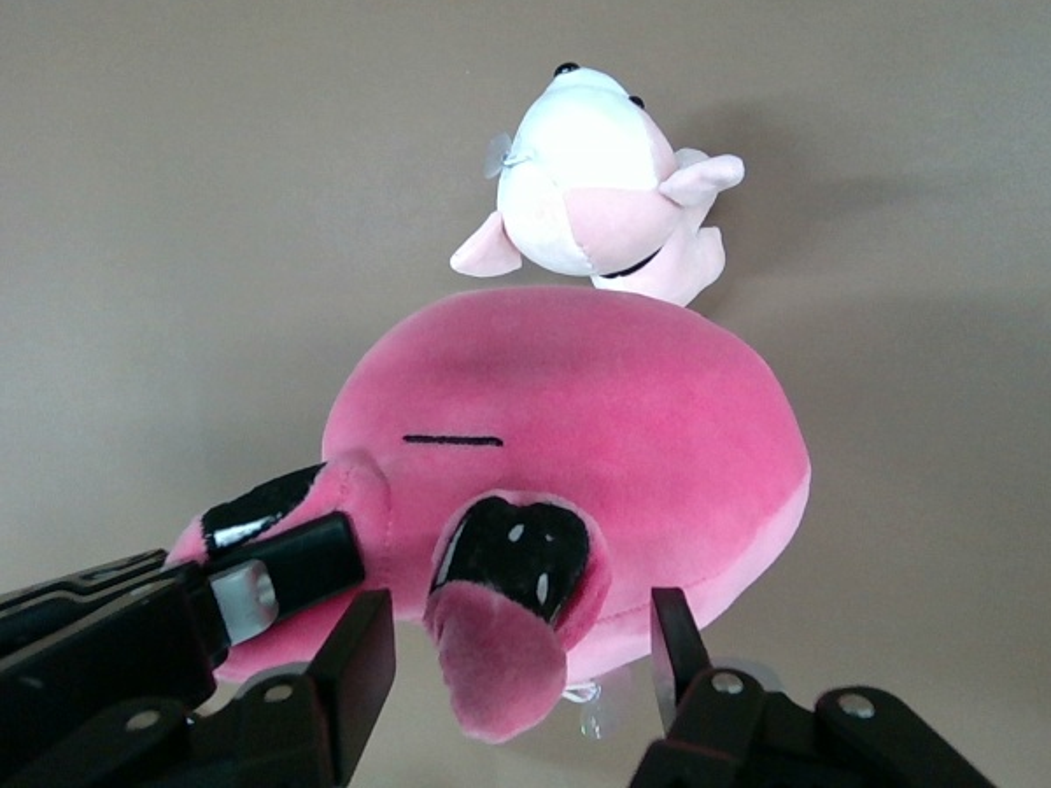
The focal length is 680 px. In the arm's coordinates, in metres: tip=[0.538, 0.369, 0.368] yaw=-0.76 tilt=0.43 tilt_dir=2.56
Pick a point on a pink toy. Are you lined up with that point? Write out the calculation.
Pink toy: at (547, 454)
Going straight down, the gripper lands at: (520, 617)
Gap right in the image: about -0.008 m (as if seen from straight overhead; perspective puts the point's pixel right of the landing spot)
Gap up in the image: about 0.031 m
Image right, in the arm's axes = (cos(yaw), sin(yaw)) = (cos(-0.76), sin(-0.76)) = (0.725, -0.689)
Image up, in the arm's axes = (-sin(yaw), cos(yaw)) = (0.689, 0.725)
Move = gap right * image right + gap up * image up = -0.008 * (0.725, -0.689) + 0.031 * (0.689, 0.725) = (0.016, 0.028) m
Target = tip + move = (0.538, 0.369) + (0.016, 0.028) = (0.554, 0.397) m
Distance to move = sqrt(0.016^2 + 0.028^2) = 0.032 m
Lined up (within 0.02 m)? 0.032 >= 0.02, so no
